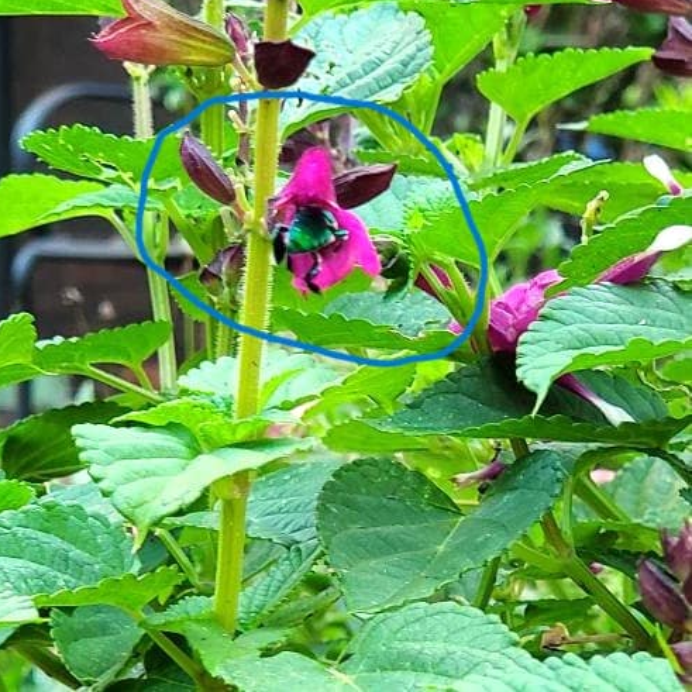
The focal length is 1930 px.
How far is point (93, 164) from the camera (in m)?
0.381
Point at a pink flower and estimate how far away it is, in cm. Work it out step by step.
Location: (319, 227)
Endpoints: (298, 161), (337, 282)
Size in the image = √((337 - 298)² + (282 - 161)²) = 127 px
Actual size ≈ 2.0 cm
Depth = focal length × actual size / size in the image = 1930 × 2.0 / 127 = 30.4 cm
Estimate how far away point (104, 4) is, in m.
0.340
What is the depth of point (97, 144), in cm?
37.0
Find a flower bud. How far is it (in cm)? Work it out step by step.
Location: (159, 34)
Endpoints: (112, 23), (233, 54)
Size in the image = √((233 - 112)² + (54 - 23)²) = 125 px
Actual size ≈ 2.0 cm
Depth = focal length × actual size / size in the image = 1930 × 2.0 / 125 = 30.9 cm
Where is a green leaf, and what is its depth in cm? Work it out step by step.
Location: (444, 661)
Endpoints: (224, 661), (668, 665)
Size in the image = √((668 - 224)² + (665 - 661)²) = 444 px
Actual size ≈ 6.6 cm
Depth = focal length × actual size / size in the image = 1930 × 6.6 / 444 = 28.7 cm
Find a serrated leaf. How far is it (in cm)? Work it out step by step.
Location: (510, 413)
Endpoints: (327, 433), (688, 419)
Size in the image = √((688 - 327)² + (433 - 419)²) = 361 px
Actual size ≈ 6.2 cm
Depth = focal length × actual size / size in the image = 1930 × 6.2 / 361 = 33.1 cm
